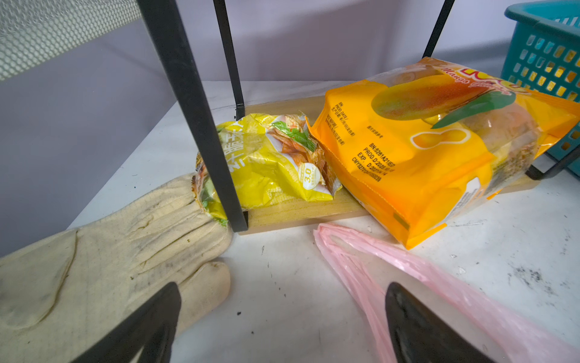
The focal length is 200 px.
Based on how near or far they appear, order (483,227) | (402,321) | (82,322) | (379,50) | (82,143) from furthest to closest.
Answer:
(379,50) > (82,143) > (483,227) > (82,322) > (402,321)

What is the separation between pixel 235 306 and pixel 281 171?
0.328 feet

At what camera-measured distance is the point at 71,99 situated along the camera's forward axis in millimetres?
231

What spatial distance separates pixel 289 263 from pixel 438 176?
12.1cm

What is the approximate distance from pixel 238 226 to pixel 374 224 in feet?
0.391

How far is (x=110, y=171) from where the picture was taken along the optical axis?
267 mm

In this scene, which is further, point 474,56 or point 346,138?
point 474,56

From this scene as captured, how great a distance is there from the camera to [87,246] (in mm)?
189

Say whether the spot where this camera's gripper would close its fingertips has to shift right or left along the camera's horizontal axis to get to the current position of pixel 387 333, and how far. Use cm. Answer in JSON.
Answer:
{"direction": "right", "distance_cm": 6.6}

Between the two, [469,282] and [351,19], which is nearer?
[469,282]

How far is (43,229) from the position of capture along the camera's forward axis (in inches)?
8.32

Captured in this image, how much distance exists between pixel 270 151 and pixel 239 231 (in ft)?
0.230

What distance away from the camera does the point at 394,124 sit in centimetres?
16.4

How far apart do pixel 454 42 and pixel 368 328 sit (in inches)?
16.76

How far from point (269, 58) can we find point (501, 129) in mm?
349

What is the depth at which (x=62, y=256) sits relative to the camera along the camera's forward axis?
182 mm

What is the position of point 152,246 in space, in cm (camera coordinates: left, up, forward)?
(11.4, -5.5, 17.6)

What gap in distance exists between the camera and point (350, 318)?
14.1 cm

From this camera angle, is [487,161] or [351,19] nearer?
[487,161]

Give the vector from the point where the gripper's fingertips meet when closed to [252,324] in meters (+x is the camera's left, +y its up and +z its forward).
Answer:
(0.022, -0.045, 0.050)

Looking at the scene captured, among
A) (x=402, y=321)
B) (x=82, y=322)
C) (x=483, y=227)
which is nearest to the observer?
(x=402, y=321)

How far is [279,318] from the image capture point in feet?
0.476

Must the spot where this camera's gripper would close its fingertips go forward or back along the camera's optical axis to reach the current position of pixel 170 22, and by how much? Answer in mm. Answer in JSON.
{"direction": "back", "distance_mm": 22}

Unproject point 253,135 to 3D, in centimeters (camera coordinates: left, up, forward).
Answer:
(2.7, 3.5, 17.6)

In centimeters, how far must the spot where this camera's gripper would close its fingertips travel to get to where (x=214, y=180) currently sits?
7.4

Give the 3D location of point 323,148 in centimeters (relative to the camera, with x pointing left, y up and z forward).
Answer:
(-3.3, 2.4, 17.8)

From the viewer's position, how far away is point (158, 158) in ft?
0.875
